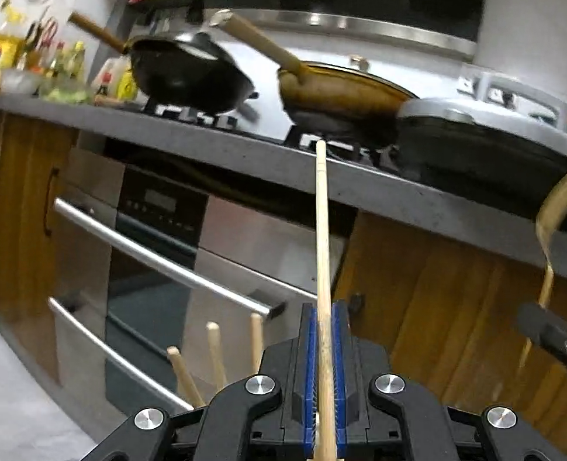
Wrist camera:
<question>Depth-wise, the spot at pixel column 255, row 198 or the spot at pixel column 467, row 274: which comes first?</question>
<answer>spot at pixel column 467, row 274</answer>
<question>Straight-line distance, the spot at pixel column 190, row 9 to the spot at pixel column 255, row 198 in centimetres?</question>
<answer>98.2</answer>
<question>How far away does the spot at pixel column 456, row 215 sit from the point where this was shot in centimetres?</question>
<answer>33.5</answer>
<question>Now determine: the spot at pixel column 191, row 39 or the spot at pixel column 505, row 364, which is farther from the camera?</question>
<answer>spot at pixel column 191, row 39</answer>
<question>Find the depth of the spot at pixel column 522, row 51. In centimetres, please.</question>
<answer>74.1</answer>
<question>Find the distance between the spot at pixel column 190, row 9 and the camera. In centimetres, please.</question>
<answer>111.0</answer>
